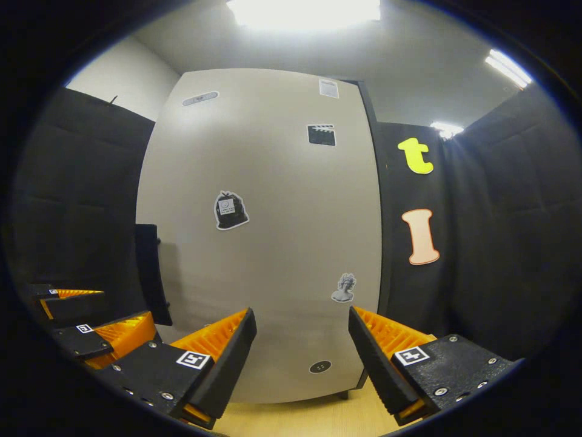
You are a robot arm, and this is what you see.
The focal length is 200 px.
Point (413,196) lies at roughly 81.5 centimeters from the camera.
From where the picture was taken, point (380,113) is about 101.7 centimeters away.
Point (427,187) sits 81.1 centimeters from the camera.
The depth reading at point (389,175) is 88.6 centimeters.
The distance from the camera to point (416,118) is 95.9 centimeters.
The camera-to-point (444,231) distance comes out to 71.0 centimeters.
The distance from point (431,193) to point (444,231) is 23.1 centimeters.
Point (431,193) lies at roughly 79.3 centimeters from the camera.
